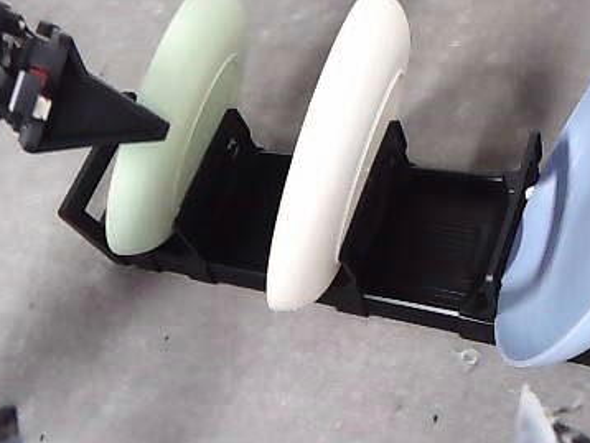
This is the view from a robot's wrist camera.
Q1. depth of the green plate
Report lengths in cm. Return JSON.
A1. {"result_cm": 44.8}

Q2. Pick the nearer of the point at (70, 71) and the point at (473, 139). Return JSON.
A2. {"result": "point at (70, 71)"}

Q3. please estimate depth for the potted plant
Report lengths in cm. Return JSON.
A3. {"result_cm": null}

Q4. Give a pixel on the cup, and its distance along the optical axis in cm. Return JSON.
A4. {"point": null, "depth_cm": null}

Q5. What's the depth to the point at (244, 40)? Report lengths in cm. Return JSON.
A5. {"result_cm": 51.7}

